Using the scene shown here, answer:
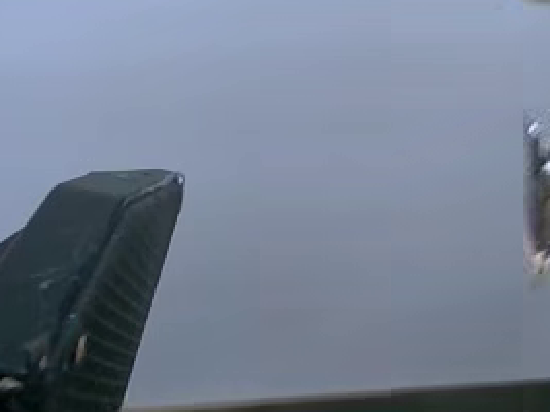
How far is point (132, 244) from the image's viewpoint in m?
0.08

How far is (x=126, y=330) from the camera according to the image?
8.4 centimetres

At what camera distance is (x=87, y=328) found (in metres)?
0.07

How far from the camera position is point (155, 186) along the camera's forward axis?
0.305 ft

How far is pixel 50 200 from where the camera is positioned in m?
0.09

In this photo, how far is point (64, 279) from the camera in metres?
0.07
